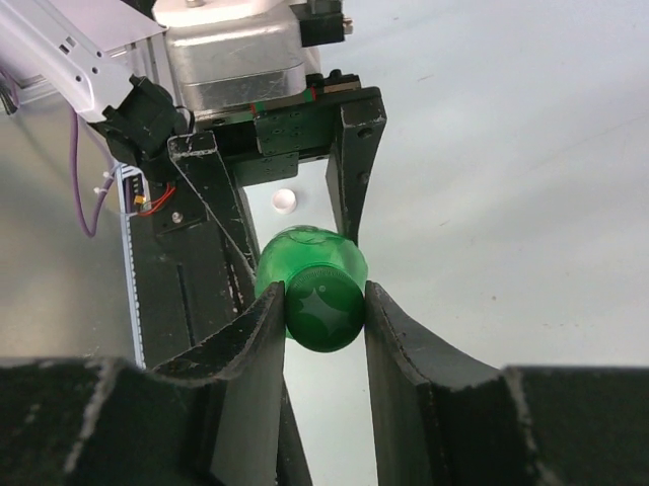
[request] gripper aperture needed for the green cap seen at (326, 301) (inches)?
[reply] Something like 0.9 in.
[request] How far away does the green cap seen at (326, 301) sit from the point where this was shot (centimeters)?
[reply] Roughly 13.3 cm.
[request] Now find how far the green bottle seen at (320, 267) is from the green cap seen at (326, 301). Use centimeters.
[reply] roughly 1.4 cm
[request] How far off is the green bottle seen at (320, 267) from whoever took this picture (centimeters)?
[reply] 14.1 cm or so.
